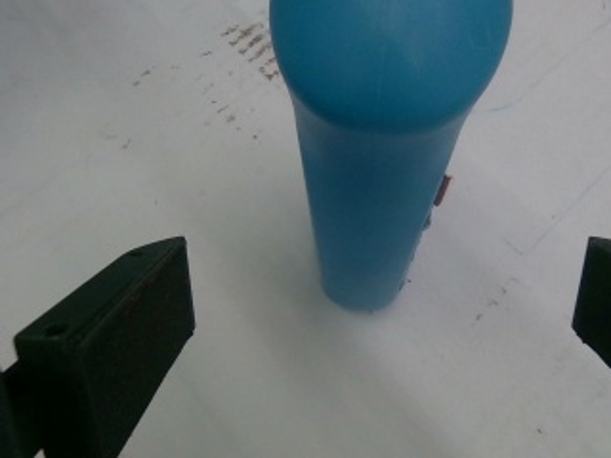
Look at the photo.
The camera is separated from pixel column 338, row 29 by 0.076 m.
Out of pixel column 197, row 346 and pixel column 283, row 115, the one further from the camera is pixel column 283, row 115.
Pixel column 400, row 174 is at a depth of 0.098 m.
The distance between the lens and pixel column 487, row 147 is 0.254 m.
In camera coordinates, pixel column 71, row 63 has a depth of 0.311 m.
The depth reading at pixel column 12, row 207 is 0.265 m.
